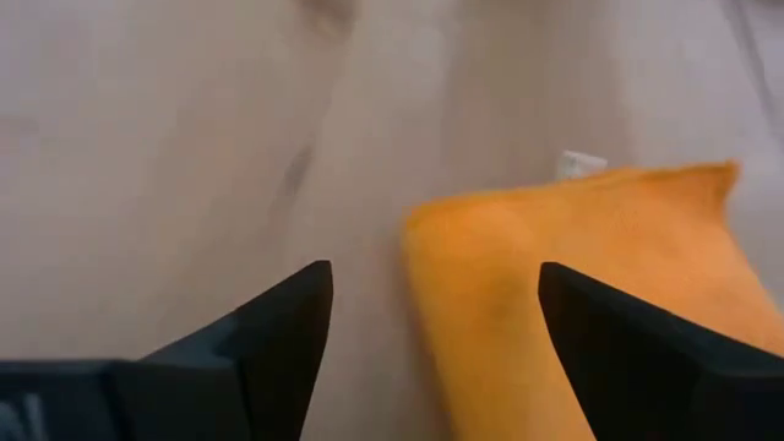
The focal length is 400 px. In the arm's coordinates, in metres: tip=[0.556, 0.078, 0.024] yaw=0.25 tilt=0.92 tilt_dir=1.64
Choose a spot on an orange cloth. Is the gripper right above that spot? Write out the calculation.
Orange cloth: pixel (627, 224)
Going straight down, the gripper lands at: (404, 314)
Error right in the image ≈ 0.092 m
Error up in the image ≈ 0.040 m
Image right, in the arm's axes = (cos(yaw), sin(yaw)) = (cos(0.25), sin(0.25)) = (0.969, 0.247)
Image up, in the arm's axes = (-sin(yaw), cos(yaw)) = (-0.247, 0.969)
Move = error right × image right + error up × image up = 0.092 × (0.969, 0.247) + 0.040 × (-0.247, 0.969) = (0.079, 0.061) m
Target = tip + move = (0.556, 0.078) + (0.079, 0.061) = (0.635, 0.139) m
Length of the move = √(0.079² + 0.061²) = 0.100 m
Lined up (within 0.02 m)? 0.100 ≥ 0.02, so no
